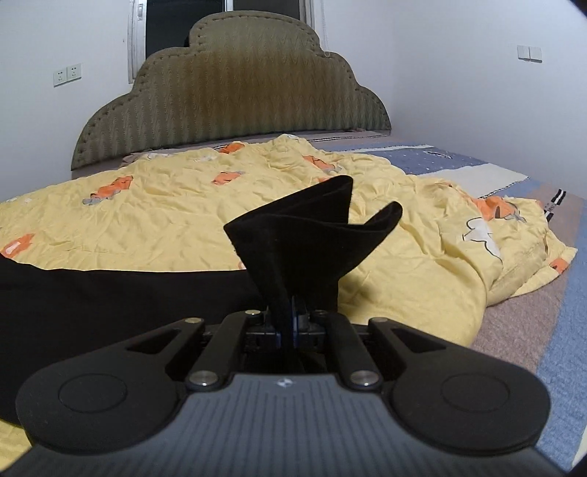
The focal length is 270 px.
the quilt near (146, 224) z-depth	0.34 m
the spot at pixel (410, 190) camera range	0.45 m
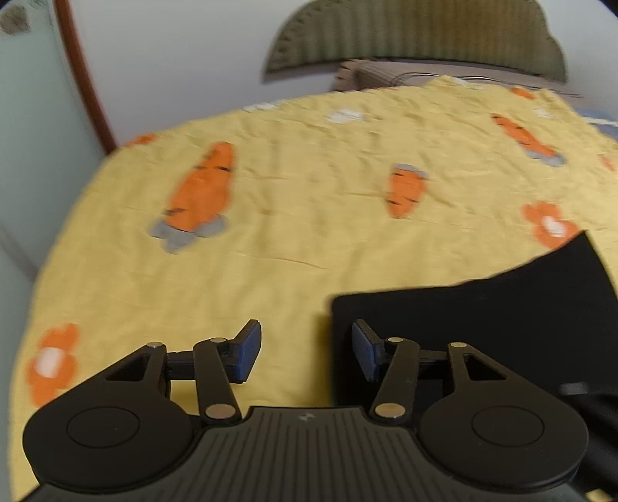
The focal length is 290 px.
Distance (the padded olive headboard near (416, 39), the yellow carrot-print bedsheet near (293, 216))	1.28 m
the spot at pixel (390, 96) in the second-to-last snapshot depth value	1.90 m
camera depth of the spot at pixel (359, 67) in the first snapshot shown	1.68 m
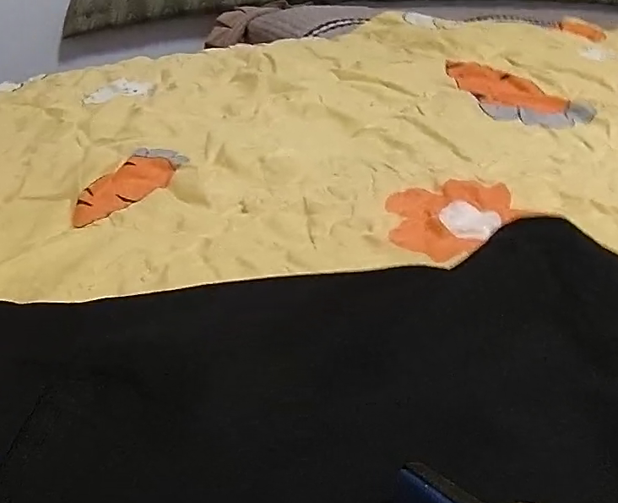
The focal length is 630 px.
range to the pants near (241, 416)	0.18 m
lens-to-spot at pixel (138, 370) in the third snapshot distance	0.20 m
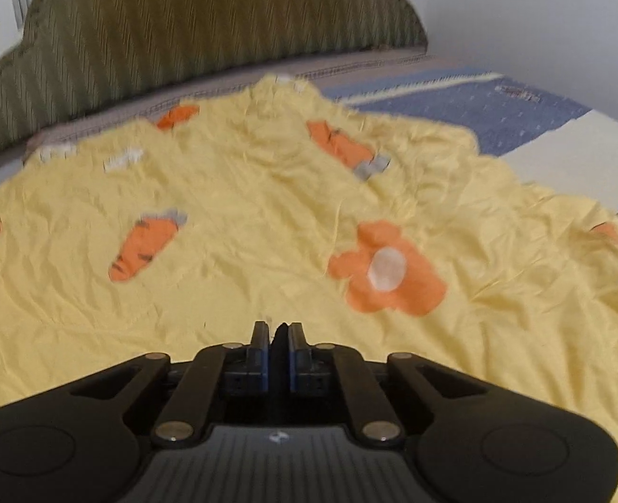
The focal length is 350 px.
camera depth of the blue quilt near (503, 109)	0.70 m
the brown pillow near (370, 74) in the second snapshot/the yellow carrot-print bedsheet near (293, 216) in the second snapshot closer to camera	The yellow carrot-print bedsheet
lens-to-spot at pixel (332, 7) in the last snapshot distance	1.25 m
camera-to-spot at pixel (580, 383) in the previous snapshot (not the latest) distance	0.20 m
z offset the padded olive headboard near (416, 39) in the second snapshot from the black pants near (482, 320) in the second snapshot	0.79 m
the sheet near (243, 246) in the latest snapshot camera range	0.27 m
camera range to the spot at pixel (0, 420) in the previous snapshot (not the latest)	0.18 m
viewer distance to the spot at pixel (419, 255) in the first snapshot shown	0.26 m
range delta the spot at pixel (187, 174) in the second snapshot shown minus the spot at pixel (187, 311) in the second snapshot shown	0.16 m
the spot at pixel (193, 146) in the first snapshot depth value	1.28 m
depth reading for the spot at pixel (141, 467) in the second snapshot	0.04 m
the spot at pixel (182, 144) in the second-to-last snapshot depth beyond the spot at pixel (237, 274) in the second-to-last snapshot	0.15 m
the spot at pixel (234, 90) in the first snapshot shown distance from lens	1.35 m
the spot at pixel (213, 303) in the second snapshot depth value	0.24 m
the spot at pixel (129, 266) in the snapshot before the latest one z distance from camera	0.29 m
